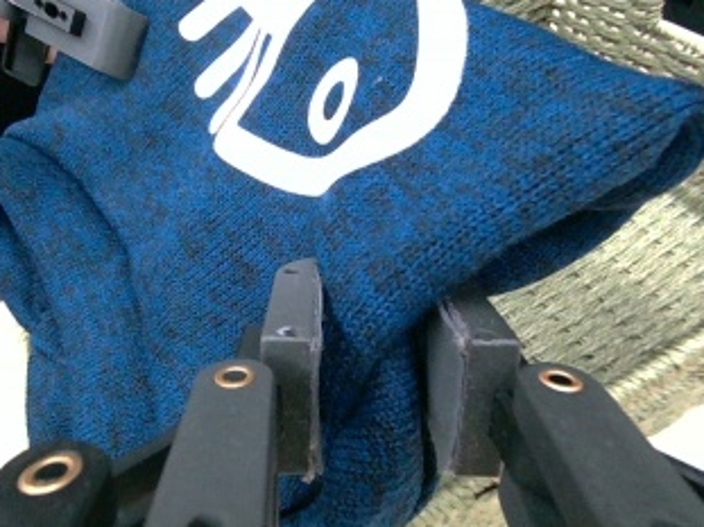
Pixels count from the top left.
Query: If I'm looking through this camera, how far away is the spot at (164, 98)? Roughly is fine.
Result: The depth is 7 inches.
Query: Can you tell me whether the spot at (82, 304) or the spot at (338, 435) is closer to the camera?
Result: The spot at (338, 435) is closest.
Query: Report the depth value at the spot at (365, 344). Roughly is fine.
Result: That's 3 inches.
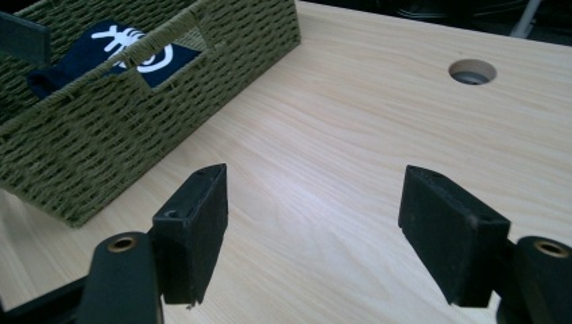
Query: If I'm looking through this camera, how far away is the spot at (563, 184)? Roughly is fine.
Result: The depth is 10 inches.
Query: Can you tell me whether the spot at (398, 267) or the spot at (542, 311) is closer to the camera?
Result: The spot at (542, 311) is closest.
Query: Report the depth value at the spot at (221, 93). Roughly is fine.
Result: That's 15 inches.
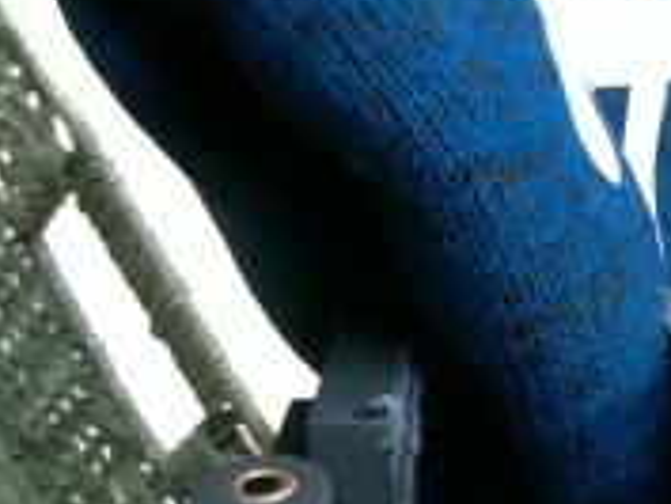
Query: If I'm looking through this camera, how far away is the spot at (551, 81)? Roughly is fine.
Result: The depth is 4 inches.
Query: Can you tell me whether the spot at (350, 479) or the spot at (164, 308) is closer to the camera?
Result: The spot at (350, 479) is closest.
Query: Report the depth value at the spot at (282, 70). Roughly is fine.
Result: That's 3 inches.
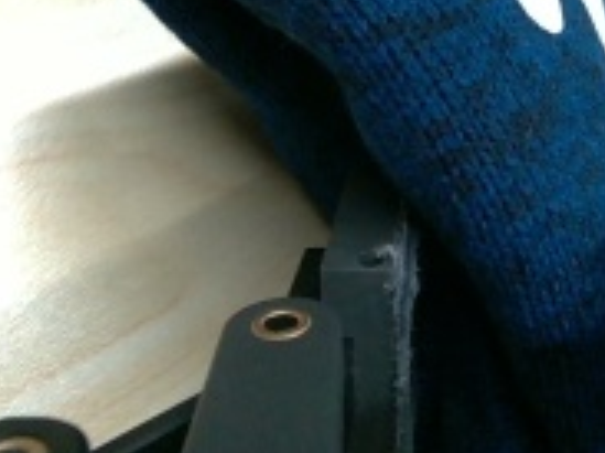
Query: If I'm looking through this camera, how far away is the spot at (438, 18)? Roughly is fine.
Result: The depth is 3 inches.
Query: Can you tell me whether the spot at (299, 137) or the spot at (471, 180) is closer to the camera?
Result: The spot at (471, 180) is closest.
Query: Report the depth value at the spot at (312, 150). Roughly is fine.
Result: That's 4 inches.
